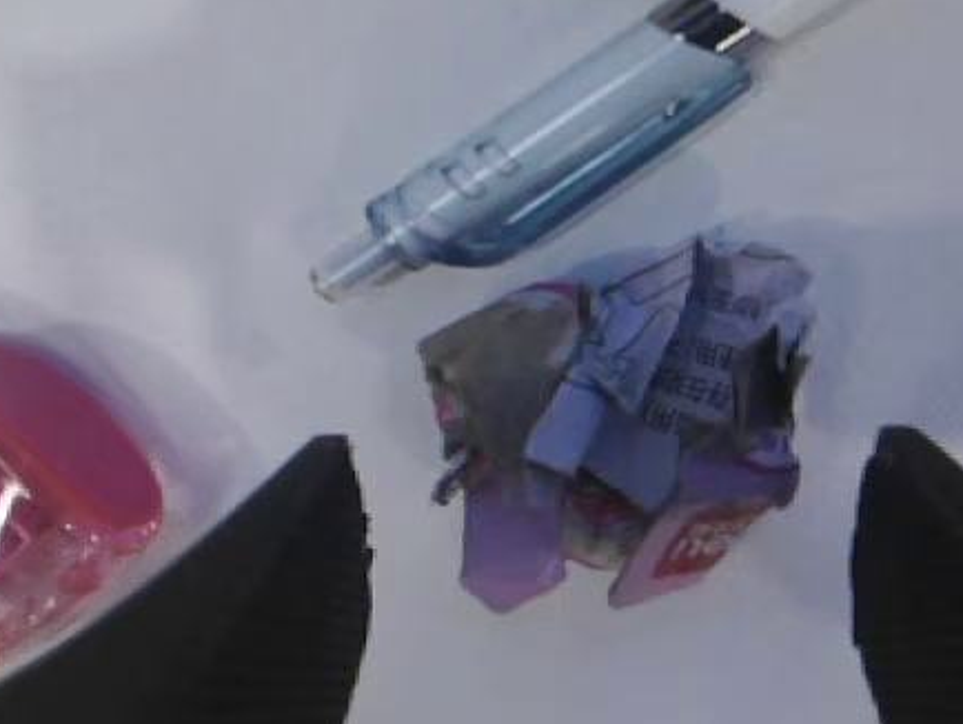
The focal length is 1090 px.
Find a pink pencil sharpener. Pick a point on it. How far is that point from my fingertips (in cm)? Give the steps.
Where the fingertips would meet: pixel (601, 462), depth ≈ 12.1 cm
Pink pencil sharpener: pixel (27, 491), depth ≈ 13.5 cm
Ahead = object depth - fingertip depth = 13.5 - 12.1 = 1.4 cm
Right of the fingertips ≈ -7.1 cm
Down from the fingertips ≈ 0.6 cm
Total distance = sqrt(ahead^2 + right^2 + down^2) = sqrt(1.4^2 + (-7.1)^2 + 0.6^2) = 7.3 cm
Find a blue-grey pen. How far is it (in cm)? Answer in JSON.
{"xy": [526, 174], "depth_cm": 13.2}
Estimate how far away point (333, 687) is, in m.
0.107
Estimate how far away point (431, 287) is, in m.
0.145
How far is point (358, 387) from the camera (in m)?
0.149
